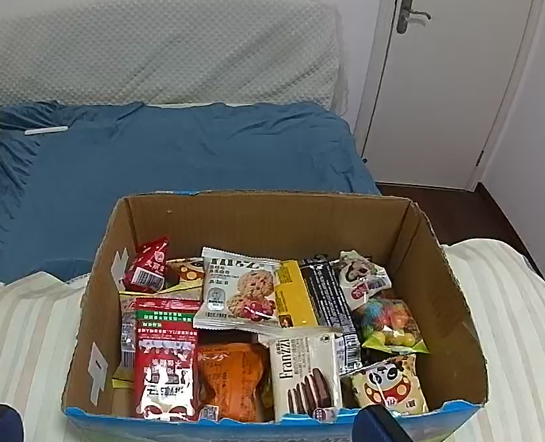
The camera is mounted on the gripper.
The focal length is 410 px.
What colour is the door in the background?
The door is white.
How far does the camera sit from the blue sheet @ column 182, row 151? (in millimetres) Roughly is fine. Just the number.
1224
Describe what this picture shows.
An open cardboard box full of assorted packaged snacks sits in front of a bed with a blue cover, with a closed door in the background.
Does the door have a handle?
Yes, it does.
